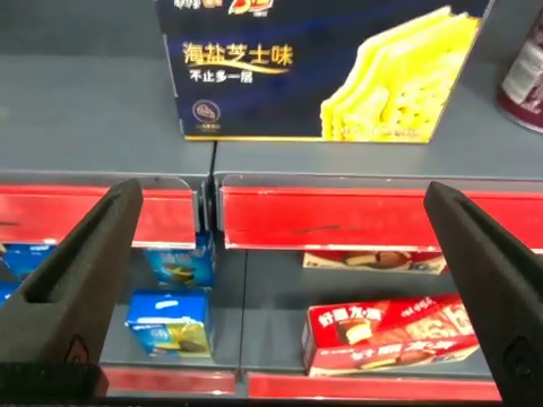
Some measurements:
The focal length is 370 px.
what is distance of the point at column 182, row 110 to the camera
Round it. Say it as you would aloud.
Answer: nine inches
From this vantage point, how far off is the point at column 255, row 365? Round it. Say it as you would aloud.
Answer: twenty-one inches
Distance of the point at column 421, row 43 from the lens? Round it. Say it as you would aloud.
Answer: eight inches
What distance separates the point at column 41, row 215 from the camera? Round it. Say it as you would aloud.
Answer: nine inches
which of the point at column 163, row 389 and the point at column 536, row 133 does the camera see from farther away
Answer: the point at column 163, row 389
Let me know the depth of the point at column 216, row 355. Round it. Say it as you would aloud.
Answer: twenty-one inches
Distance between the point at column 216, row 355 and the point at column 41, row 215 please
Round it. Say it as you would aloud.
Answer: fifteen inches
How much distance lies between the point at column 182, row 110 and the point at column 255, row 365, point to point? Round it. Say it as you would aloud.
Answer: seventeen inches
